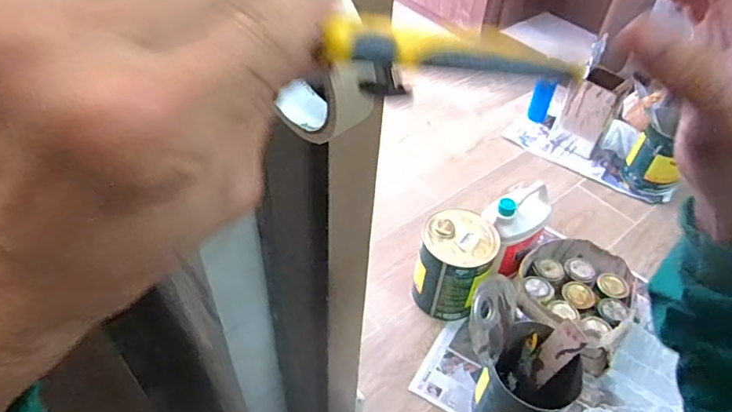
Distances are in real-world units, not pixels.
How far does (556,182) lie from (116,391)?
1315 millimetres

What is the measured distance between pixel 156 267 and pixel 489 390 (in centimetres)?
85.9

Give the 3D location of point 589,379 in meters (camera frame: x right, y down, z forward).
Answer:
(0.487, 0.378, 1.032)

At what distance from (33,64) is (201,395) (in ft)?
3.316

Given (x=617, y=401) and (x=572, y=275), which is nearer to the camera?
(x=617, y=401)

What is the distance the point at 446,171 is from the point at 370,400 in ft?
2.614

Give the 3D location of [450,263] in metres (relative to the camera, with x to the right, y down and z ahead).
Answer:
(0.172, 0.117, 0.985)

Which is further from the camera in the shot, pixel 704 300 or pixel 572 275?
pixel 572 275

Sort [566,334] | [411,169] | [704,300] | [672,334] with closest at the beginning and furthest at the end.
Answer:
[704,300]
[672,334]
[566,334]
[411,169]

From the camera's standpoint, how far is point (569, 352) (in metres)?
0.861

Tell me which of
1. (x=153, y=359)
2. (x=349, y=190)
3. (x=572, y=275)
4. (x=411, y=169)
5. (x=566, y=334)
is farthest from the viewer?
(x=411, y=169)

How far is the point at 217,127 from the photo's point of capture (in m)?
0.122

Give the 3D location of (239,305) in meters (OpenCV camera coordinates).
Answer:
(-0.116, 0.093, 0.462)

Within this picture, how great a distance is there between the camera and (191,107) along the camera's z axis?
0.111 m

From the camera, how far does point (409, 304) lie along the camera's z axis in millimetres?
1156

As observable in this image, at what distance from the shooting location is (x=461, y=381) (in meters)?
1.021

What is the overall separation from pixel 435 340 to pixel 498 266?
0.219m

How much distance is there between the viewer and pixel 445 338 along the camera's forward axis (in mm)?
1084

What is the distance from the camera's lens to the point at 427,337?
1126 mm

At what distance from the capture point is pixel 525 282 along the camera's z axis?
3.581ft

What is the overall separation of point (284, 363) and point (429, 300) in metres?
0.569

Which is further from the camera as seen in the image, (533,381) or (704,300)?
(533,381)

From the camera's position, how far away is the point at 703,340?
0.295 meters
